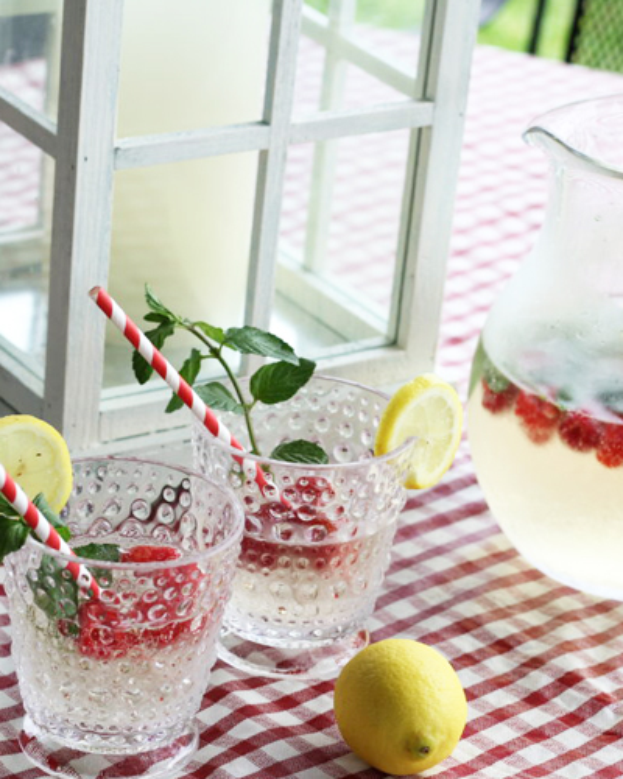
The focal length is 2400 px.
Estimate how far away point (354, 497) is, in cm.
108.6
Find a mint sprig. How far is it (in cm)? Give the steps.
Location: (218, 393)
Edge pixels: (145, 315), (327, 458)
Apparent size = √((327 - 145)² + (458 - 315)²) = 231 px
True size ≈ 10.6 cm
Depth = focal length × true size / apparent size = 2400 × 10.6 / 231 = 110.1 cm
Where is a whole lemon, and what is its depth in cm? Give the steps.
Location: (401, 706)
Edge pixels: (363, 650), (436, 762)
Apparent size = √((436 - 363)² + (762 - 650)²) = 134 px
True size ≈ 5.7 cm
Depth = focal length × true size / apparent size = 2400 × 5.7 / 134 = 102.1 cm
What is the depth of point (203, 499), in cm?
105.8
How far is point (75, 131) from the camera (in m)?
1.12
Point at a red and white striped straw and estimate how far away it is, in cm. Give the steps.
Location: (176, 382)
Edge pixels: (92, 289), (278, 497)
Apparent size = √((278 - 92)² + (497 - 289)²) = 279 px
True size ≈ 12.3 cm
Depth = focal length × true size / apparent size = 2400 × 12.3 / 279 = 105.8 cm
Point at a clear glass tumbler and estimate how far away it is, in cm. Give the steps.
Location: (309, 528)
Edge pixels: (290, 675), (327, 379)
Apparent size = √((327 - 290)² + (675 - 379)²) = 298 px
True size ≈ 13.7 cm
Depth = focal length × true size / apparent size = 2400 × 13.7 / 298 = 110.3 cm
